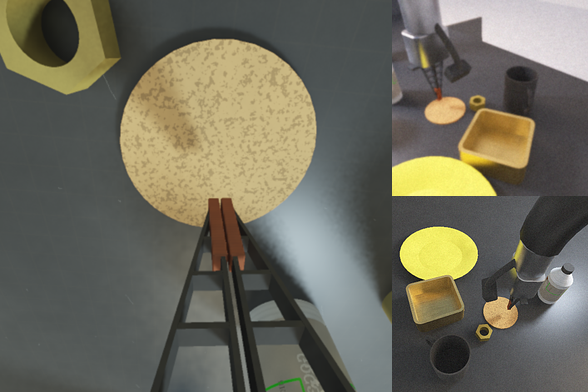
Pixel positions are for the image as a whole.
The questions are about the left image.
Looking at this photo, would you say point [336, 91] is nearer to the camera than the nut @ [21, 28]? no
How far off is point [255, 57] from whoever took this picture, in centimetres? about 9.8 cm
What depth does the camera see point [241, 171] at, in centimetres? about 12.7 cm
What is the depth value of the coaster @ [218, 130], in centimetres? about 11.6 cm
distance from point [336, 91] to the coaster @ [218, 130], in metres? about 0.059 m
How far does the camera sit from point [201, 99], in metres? about 0.108 m
